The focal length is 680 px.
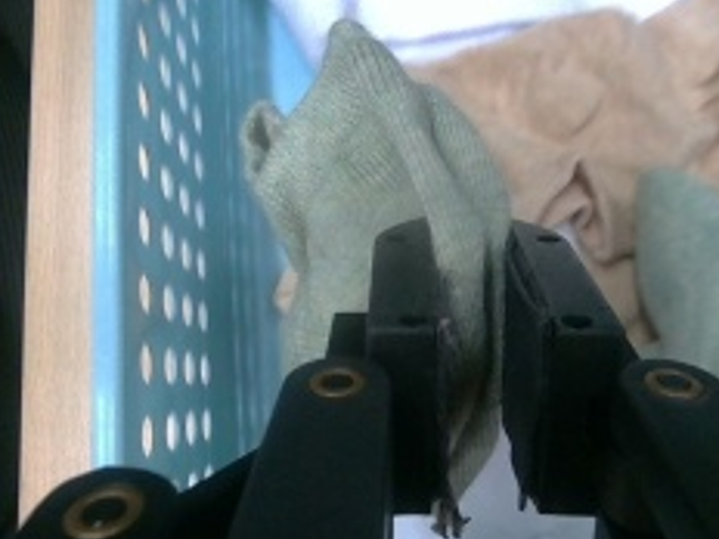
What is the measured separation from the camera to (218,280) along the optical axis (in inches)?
8.12

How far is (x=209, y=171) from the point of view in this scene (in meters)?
0.208

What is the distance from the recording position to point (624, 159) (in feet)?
0.697

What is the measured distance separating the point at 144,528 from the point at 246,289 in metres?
0.158

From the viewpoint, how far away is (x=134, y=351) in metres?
0.140

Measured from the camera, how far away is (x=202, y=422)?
18.4 centimetres

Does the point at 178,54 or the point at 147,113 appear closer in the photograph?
the point at 147,113

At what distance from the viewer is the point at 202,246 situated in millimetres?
199

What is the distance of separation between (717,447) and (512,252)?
0.043 m

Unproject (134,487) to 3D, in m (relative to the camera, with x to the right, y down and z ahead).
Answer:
(-0.020, 0.020, 0.062)

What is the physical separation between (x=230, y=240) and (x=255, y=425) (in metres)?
0.058

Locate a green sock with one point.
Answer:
(401,162)

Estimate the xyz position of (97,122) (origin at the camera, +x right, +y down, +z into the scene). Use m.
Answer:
(-0.054, -0.030, 0.141)

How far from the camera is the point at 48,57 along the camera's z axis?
22.8cm

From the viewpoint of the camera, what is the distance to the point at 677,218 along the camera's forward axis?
0.183 metres

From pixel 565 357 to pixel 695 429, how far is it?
16 mm

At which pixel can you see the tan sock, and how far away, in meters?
[612, 94], 0.213 meters

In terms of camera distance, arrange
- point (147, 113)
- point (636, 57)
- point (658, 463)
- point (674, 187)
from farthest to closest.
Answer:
point (636, 57), point (674, 187), point (147, 113), point (658, 463)

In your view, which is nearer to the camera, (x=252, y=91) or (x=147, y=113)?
(x=147, y=113)
